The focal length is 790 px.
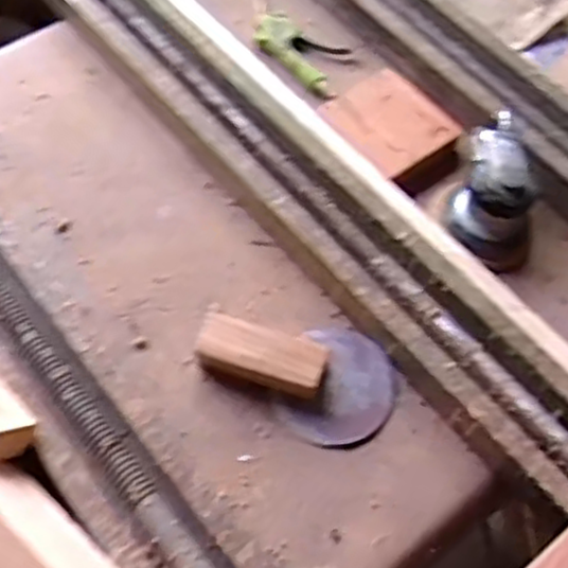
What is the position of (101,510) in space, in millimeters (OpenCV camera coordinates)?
(-153, 189, 653)

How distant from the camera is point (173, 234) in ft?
2.851

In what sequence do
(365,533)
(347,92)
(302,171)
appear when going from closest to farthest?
(365,533) → (302,171) → (347,92)

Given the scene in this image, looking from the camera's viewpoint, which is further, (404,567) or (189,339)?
(189,339)

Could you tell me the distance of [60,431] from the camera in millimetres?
690

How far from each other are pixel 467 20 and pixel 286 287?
449 millimetres

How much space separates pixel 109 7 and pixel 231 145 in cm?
28.5

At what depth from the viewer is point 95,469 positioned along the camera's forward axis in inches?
26.86

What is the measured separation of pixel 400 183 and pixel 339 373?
0.248 meters

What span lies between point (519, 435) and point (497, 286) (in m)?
0.160

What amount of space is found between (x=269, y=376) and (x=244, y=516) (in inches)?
5.10

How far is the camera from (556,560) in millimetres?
616

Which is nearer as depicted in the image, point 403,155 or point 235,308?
point 235,308

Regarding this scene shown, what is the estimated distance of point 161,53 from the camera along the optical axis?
96.9 centimetres

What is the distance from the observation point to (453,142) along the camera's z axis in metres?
0.923

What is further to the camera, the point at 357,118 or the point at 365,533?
the point at 357,118

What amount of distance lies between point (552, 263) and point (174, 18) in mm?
545

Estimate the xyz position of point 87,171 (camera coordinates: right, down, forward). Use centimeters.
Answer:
(-22.9, -13.1, 92.1)

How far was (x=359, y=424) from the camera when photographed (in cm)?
74.9

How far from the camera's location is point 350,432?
2.445 ft

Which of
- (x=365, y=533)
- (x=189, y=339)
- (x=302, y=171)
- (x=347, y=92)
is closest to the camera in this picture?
(x=365, y=533)

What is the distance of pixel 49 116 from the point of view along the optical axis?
96.5cm

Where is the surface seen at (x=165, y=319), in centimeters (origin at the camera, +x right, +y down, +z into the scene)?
(-12.0, 3.6, 80.3)
